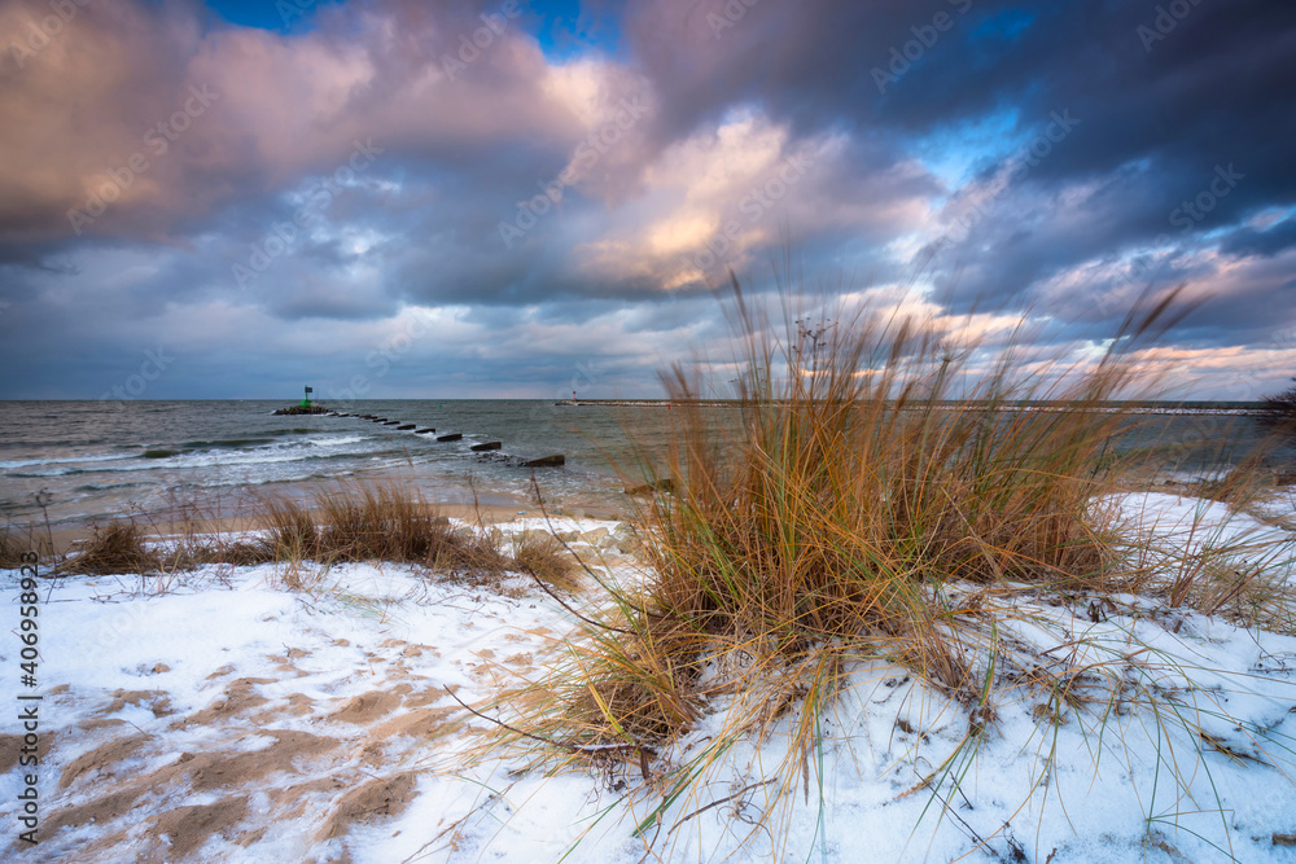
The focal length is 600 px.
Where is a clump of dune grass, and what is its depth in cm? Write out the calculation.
Position in the image: (115, 551)
Endpoints: (62, 565), (153, 549)
Size in pixels = sqrt((153 - 62)**2 + (565 - 549)**2) = 92 px
True size ~ 60.0 cm
Depth = focal length * true size / size in pixels = 600 * 60.0 / 92 = 391.3 cm
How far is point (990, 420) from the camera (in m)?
2.77
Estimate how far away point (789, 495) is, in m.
2.30
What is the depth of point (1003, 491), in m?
2.55
